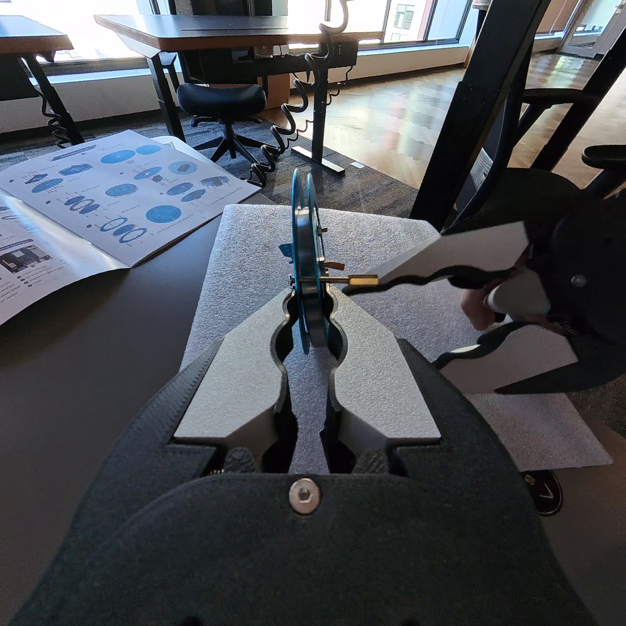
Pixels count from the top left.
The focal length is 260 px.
Give me the difference in range between the spot at pixel (354,146) and the spot at pixel (111,318), the first being farther. [feet] Format: JSON -> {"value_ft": 7}
Give me the difference in range between the spot at pixel (309,11) and the spot at pixel (123,128), the first being farther. [feet] Format: JSON -> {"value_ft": 3}
Give me the difference in range between the spot at pixel (23,33) and the spot at pixel (81,350), the first being farther. [feet] Format: JSON -> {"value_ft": 2}
Find the depth of the spot at pixel (341,121). [feet] Format: JSON -> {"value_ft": 9}
How long would a straight line from the spot at pixel (354,146) to the spot at pixel (309,11) be? [feet] Format: JSON -> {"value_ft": 8}
How far would I have to move to get from the spot at pixel (81,350) to the spot at pixel (341,121) in a straight line? [feet] Format: JSON -> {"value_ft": 11}
Taking depth into account, what's the distance between the spot at pixel (123,128) and the spot at pixel (111,318)? [feet] Format: JSON -> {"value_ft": 10}
